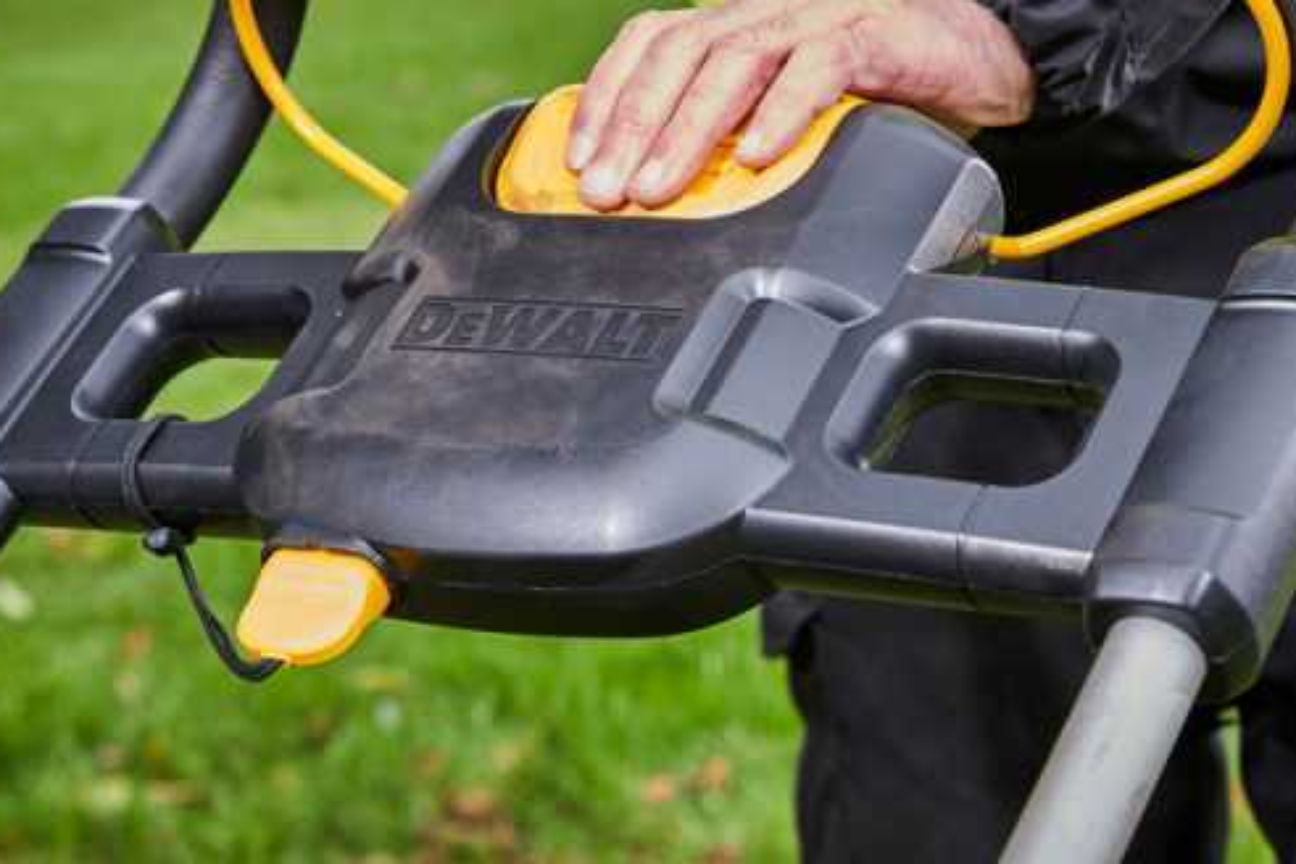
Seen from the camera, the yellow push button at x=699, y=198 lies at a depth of 1.51 metres.
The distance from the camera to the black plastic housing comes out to 1.46 metres.
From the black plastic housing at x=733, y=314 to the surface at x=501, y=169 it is 0.14 metres.
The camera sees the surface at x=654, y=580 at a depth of 1.42 metres.
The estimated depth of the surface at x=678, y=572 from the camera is 1.42 metres.
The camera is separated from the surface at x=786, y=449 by 1.44 metres.
